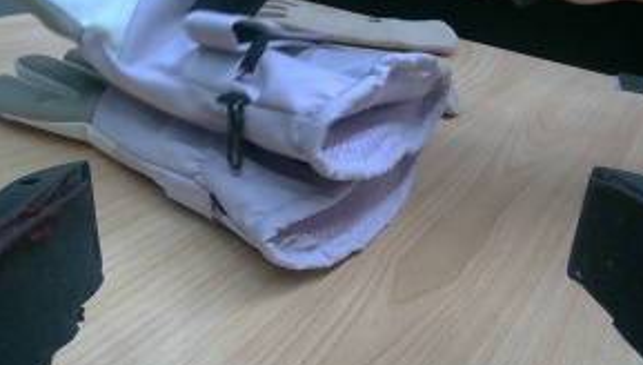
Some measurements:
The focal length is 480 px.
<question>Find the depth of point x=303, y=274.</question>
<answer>190mm</answer>
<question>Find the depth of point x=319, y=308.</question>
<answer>176mm</answer>
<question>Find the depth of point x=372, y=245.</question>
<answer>209mm</answer>
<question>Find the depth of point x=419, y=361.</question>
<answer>161mm</answer>
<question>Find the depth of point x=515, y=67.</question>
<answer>435mm</answer>
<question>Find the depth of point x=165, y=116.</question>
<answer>227mm</answer>
